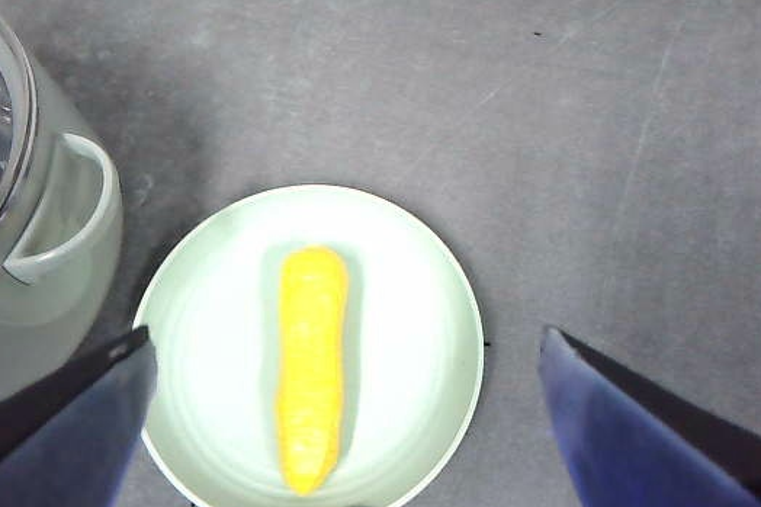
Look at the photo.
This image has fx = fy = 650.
What is the projected distance from the fingertips to the plate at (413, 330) along the approach direction?
a) 22.2 cm b) 186.6 cm c) 45.2 cm d) 91.8 cm
=> a
To center the gripper on the plate, go left or right?
a) left b) right
=> b
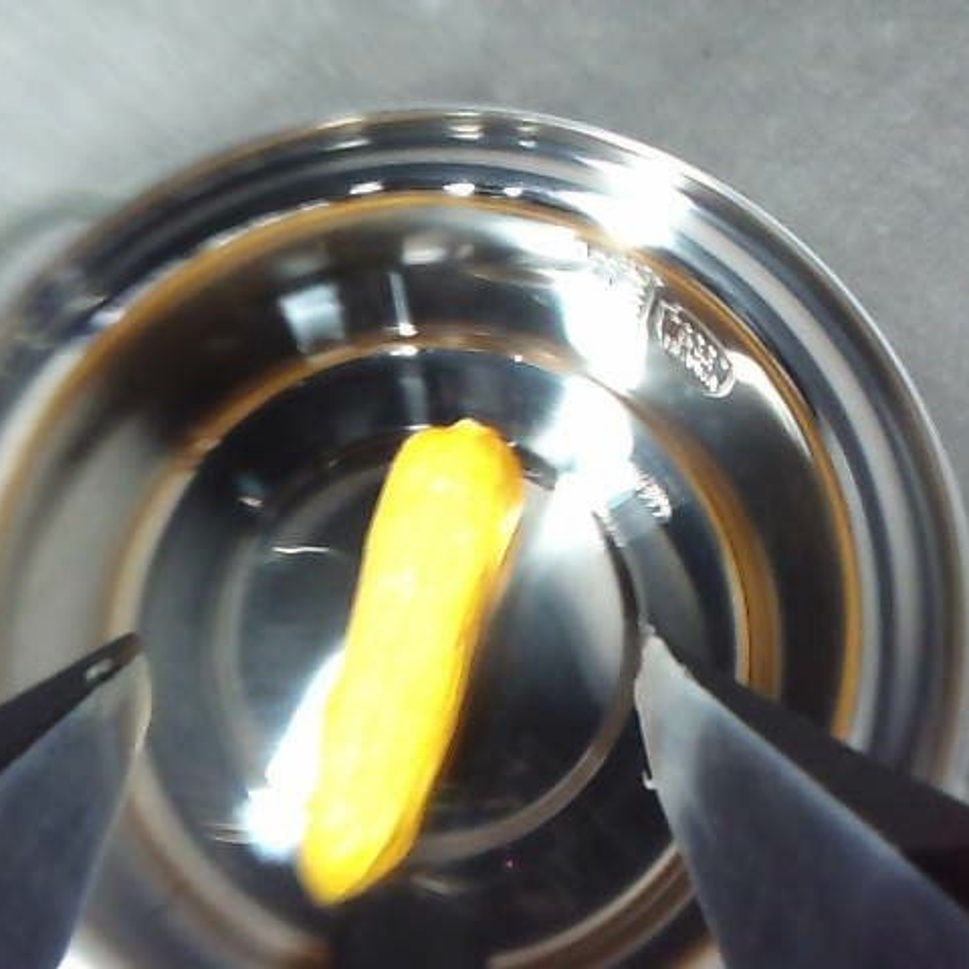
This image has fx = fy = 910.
What is the projected distance from the fingertips to the corn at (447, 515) along the approach direction?
a) 11.3 cm b) 7.6 cm
=> a
To center the gripper on the corn, go left or right?
a) right b) left
=> a
